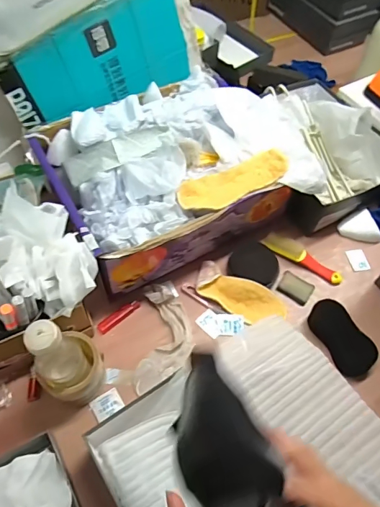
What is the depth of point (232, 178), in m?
0.662
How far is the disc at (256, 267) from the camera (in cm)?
73.4
